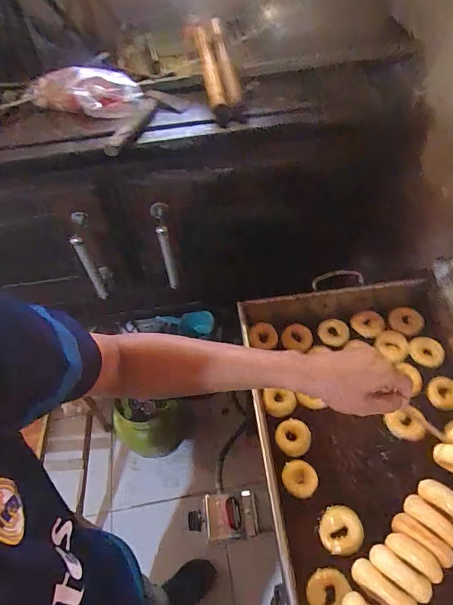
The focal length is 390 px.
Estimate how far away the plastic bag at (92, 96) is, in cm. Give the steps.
Endpoints: (33, 81), (138, 101)
Actual size ≈ 23.9 cm
Size in pixels = √((138 - 33)² + (101 - 81)²) = 107 px
Distance from the camera = focal length × actual size / size in pixels = 390 × 23.9 / 107 = 87.1 cm
